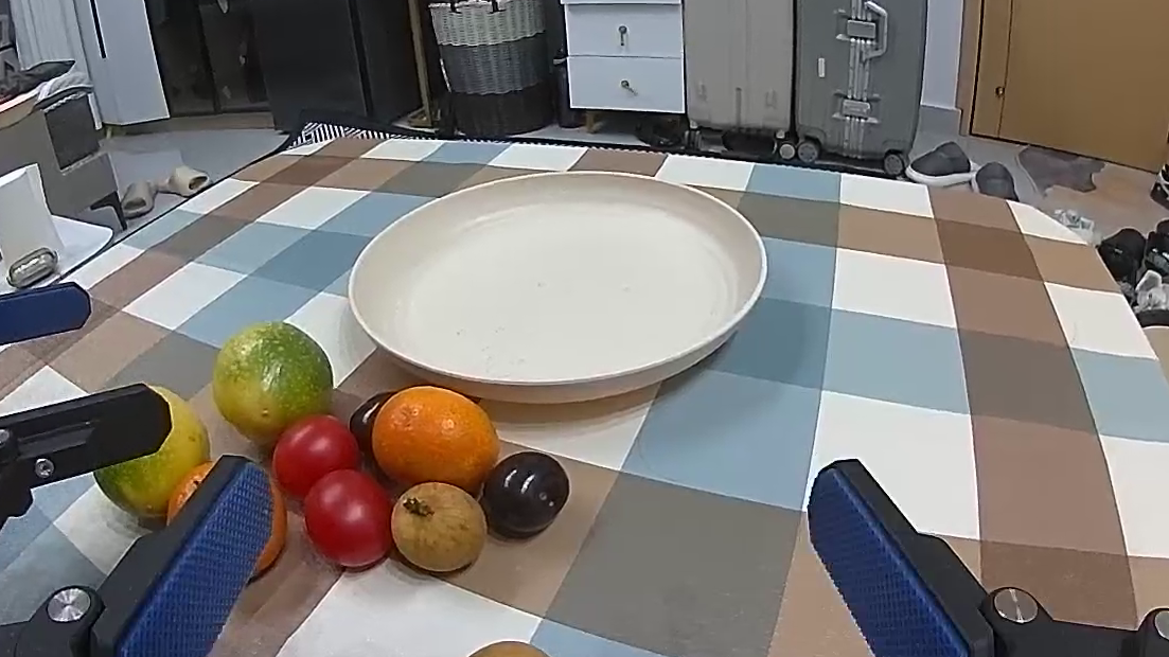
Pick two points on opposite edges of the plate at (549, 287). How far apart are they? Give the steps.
Physical span ≈ 20.3 cm
Edges: (352, 307), (766, 266)
Apparent span = √((766 − 352)² + (307 − 266)²) = 416 px
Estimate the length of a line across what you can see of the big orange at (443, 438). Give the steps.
Physical span ≈ 4.3 cm
Edges: (373, 428), (498, 446)
Apparent span = √((498 − 373)² + (446 − 428)²) = 126 px
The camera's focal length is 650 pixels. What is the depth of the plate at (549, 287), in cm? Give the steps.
Depth = focal length × physical span / apparent span = 650 × 20.3 / 416 = 31.7 cm
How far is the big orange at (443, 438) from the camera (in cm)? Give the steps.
Depth = focal length × physical span / apparent span = 650 × 4.3 / 126 = 22.2 cm
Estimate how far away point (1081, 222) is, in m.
1.029
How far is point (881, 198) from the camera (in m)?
0.415
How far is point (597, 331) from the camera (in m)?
0.310
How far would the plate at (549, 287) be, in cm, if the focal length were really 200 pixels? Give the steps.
Depth = focal length × physical span / apparent span = 200 × 20.3 / 416 = 9.8 cm
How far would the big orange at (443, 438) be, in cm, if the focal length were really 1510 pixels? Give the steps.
Depth = focal length × physical span / apparent span = 1510 × 4.3 / 126 = 51.5 cm
